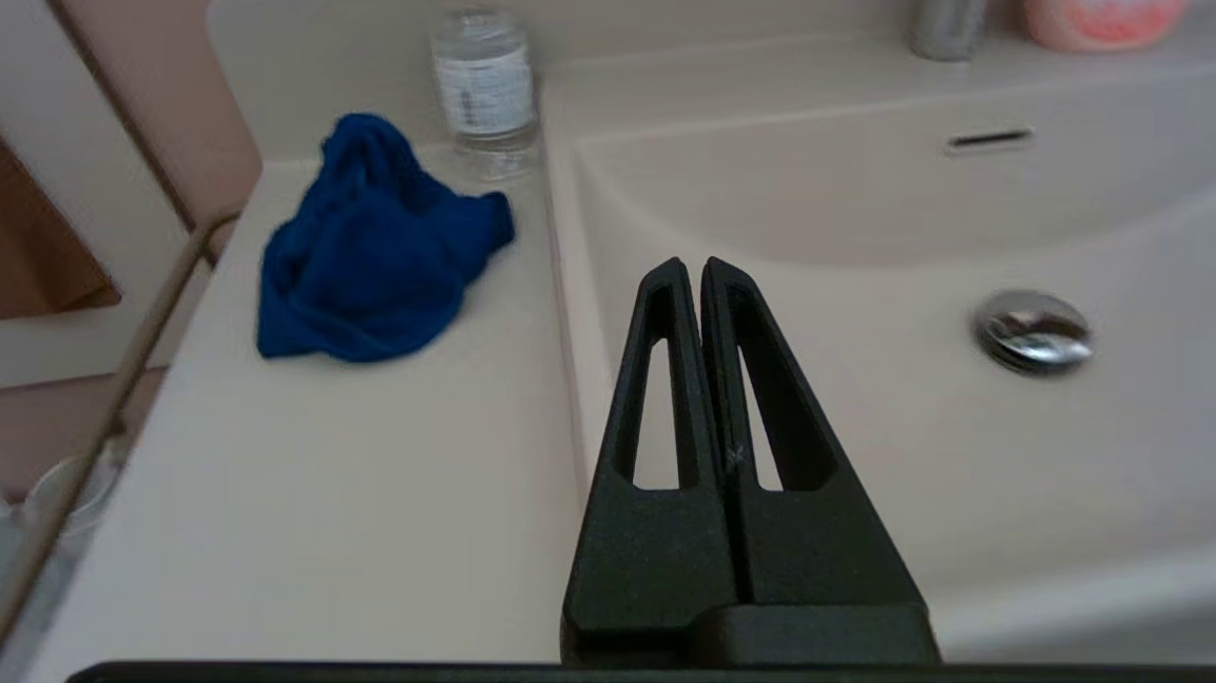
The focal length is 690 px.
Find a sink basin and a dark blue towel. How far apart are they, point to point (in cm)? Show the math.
Sink basin: at (1089, 496), depth ≈ 37.0 cm
Dark blue towel: at (382, 249), depth ≈ 36.6 cm
Gap across the image ≈ 40.3 cm
Depth gap = 37.0 − 36.6 = 0.4 cm
Total distance = √(gap across the image² + depth gap²) = √(40.3² + 0.4²) = 40.3 cm
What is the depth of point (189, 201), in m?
0.562
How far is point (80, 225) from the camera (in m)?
0.541
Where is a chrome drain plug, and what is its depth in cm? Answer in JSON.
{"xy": [1034, 333], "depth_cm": 44.6}
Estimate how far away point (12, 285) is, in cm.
53.3
